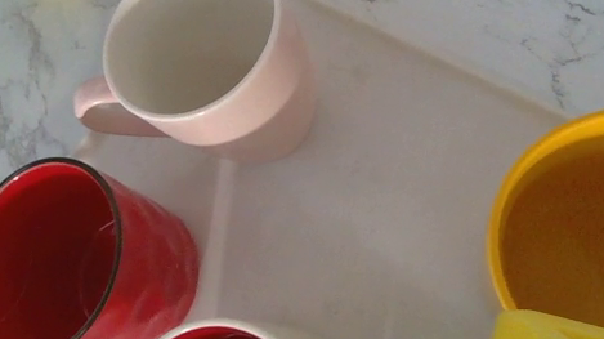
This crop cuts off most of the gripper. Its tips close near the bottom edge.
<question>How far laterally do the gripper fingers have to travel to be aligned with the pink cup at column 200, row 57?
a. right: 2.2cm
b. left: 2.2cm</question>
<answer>b. left: 2.2cm</answer>
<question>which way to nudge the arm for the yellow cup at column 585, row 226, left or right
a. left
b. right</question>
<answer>b. right</answer>
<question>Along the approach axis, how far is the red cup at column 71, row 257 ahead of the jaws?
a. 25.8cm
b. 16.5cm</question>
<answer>b. 16.5cm</answer>
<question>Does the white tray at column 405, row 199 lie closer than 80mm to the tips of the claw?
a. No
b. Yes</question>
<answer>a. No</answer>
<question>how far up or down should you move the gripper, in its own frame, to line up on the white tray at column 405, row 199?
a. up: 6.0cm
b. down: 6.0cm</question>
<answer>b. down: 6.0cm</answer>
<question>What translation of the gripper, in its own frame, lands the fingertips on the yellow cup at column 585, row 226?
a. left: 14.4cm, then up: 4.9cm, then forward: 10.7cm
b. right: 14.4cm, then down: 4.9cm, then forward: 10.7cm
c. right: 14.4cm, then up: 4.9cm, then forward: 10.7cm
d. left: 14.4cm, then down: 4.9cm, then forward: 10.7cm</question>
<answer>b. right: 14.4cm, then down: 4.9cm, then forward: 10.7cm</answer>
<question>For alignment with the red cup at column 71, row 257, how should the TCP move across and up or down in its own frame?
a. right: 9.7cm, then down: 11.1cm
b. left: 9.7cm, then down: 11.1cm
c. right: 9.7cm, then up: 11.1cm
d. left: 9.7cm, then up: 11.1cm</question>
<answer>b. left: 9.7cm, then down: 11.1cm</answer>
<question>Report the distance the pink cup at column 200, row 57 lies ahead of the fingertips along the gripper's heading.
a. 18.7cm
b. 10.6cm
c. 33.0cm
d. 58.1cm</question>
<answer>a. 18.7cm</answer>
